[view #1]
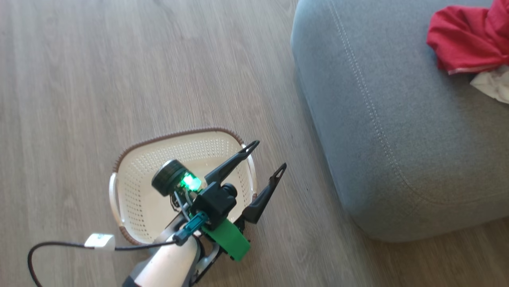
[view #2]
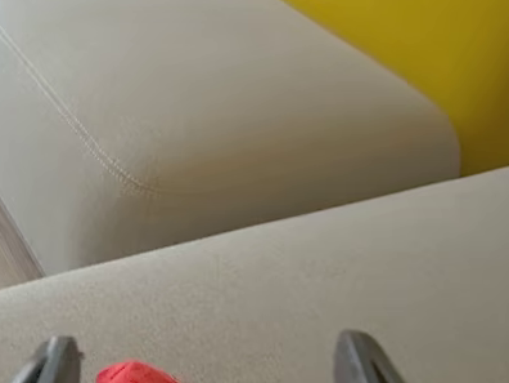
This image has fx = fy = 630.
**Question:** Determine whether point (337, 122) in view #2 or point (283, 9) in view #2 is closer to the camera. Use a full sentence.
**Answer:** In the depth comparison of point (337, 122) in view #2 and point (283, 9) in view #2, the closer one is point (337, 122) in view #2.

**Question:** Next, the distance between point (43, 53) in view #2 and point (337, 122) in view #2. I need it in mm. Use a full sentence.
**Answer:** The actual distance between point (43, 53) in view #2 and point (337, 122) in view #2 is close to 392 millimetres.

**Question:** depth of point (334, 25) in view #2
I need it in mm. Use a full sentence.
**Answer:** The distance from the camera to point (334, 25) in view #2 is 1052 millimetres.

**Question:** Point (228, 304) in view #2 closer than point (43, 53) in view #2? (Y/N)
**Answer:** Y

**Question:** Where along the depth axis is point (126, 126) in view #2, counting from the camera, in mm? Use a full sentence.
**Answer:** In camera coordinates, point (126, 126) in view #2 has a depth of 721 millimetres.

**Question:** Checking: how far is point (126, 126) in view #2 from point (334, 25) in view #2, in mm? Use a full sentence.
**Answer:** A straight line from point (126, 126) in view #2 to point (334, 25) in view #2 would be 468 millimetres long.

